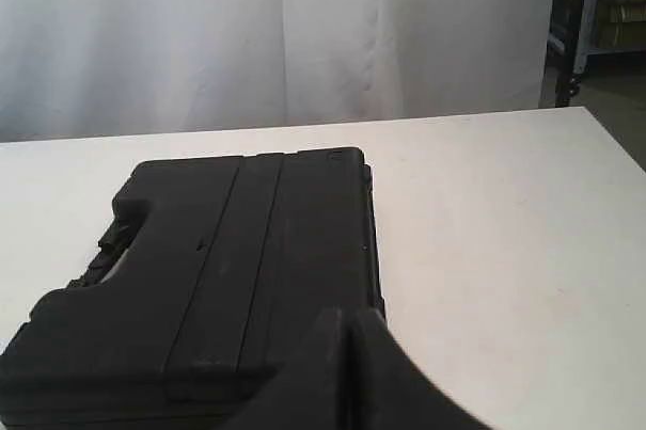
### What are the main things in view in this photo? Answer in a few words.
Black case, white table, pale curtain, dark gripper

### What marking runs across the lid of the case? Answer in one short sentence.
Two roughly parallel grooves run across the lid, with a band between them.

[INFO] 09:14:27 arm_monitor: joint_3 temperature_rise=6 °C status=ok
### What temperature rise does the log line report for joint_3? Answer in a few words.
6 °C

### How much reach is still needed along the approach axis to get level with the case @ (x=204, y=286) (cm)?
~20.2 centimetres

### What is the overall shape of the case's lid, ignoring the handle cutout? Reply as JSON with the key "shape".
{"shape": "rectangular"}

